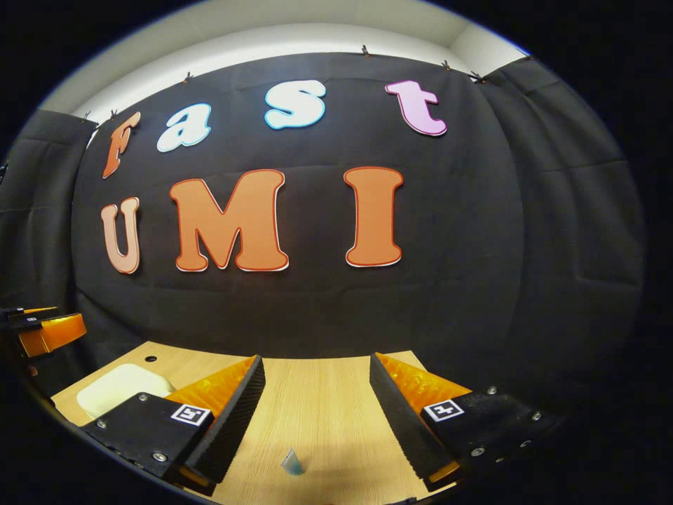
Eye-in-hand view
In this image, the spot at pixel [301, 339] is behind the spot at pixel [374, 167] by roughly 3.9 inches.
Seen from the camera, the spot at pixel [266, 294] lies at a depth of 24.9 inches.
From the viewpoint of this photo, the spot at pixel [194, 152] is 20.8 inches away.
